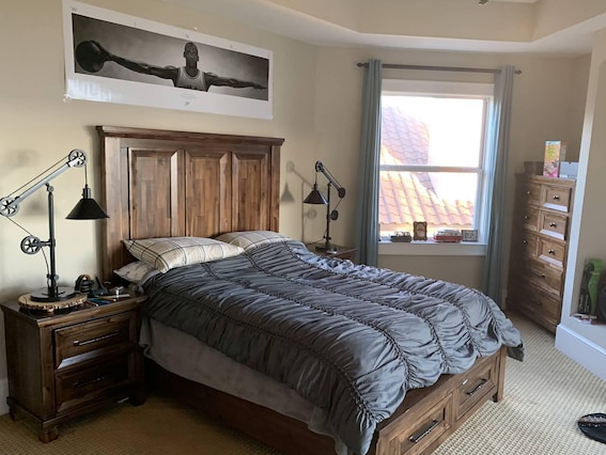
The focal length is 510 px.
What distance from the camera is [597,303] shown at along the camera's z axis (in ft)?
12.1

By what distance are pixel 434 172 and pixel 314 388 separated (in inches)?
119

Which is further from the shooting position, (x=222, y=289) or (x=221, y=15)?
(x=221, y=15)

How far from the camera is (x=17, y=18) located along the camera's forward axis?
2.63m

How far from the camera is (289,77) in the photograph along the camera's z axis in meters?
4.13

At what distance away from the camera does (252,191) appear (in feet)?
12.8

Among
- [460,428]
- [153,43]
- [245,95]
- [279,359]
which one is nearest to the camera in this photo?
[279,359]

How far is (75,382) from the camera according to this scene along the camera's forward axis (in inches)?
101

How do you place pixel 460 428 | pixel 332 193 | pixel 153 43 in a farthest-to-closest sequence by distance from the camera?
pixel 332 193 → pixel 153 43 → pixel 460 428

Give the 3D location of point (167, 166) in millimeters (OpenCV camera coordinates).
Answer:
(-879, -398, 3346)

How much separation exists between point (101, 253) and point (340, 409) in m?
1.85

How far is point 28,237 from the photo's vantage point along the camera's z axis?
8.16 feet

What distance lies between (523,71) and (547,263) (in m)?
1.70

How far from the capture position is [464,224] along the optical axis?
15.4ft

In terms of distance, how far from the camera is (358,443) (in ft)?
6.10

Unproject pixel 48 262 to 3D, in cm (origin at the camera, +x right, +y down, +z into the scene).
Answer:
(-141, 19, 287)

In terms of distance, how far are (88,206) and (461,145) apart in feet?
10.8

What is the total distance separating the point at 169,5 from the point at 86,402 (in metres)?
2.39

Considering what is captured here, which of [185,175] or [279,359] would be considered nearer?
[279,359]

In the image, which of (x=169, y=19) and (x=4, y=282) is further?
(x=169, y=19)

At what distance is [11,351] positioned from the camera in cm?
264

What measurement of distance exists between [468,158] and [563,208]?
104 centimetres

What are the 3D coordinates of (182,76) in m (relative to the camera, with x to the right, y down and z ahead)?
(-0.79, -0.99, 3.40)
